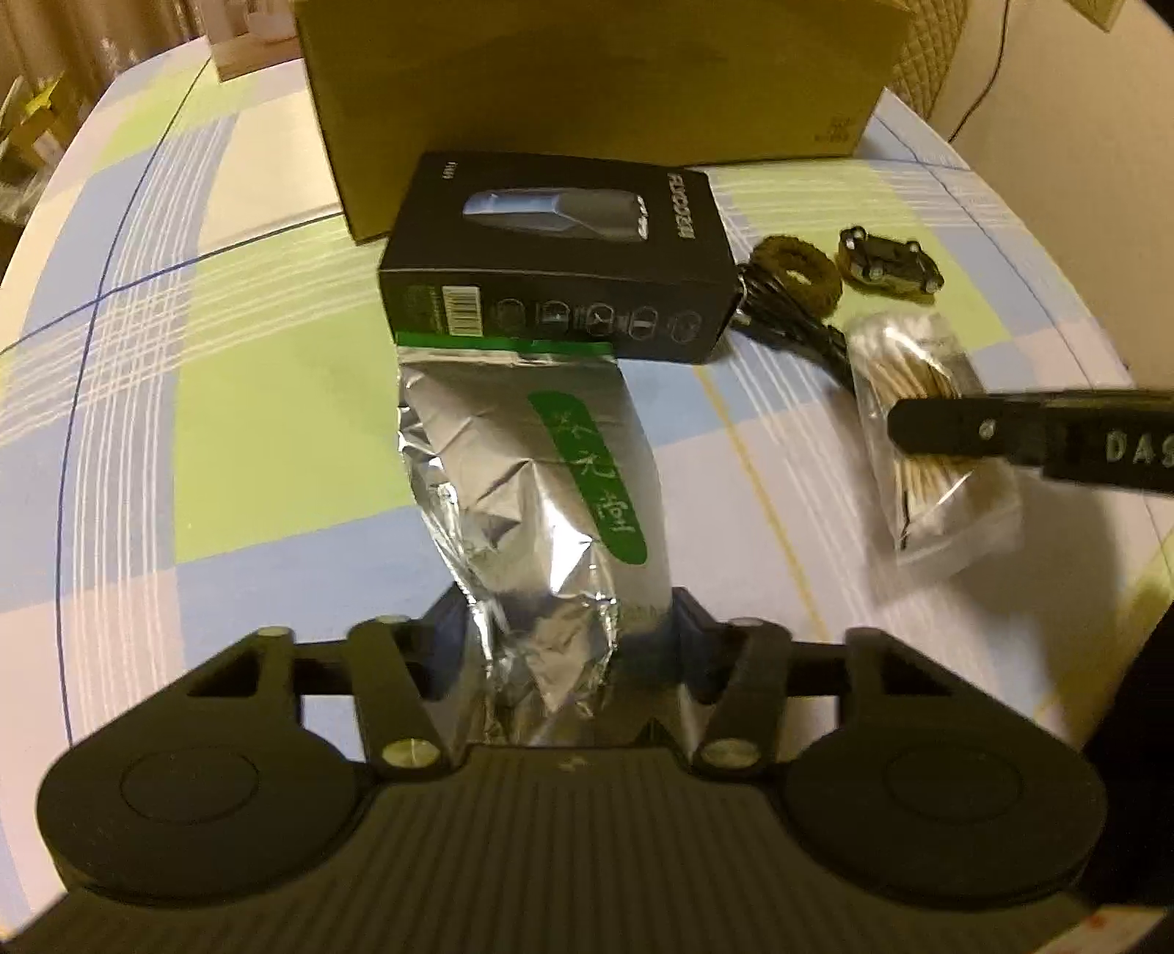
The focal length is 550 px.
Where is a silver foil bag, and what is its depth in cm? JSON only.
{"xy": [527, 455], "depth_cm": 14.0}
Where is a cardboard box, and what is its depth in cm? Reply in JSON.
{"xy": [670, 81], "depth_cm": 21.2}
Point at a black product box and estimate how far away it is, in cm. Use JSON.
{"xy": [503, 243], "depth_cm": 17.9}
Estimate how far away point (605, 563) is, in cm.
12.6
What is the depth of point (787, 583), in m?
0.179
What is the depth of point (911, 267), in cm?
23.6
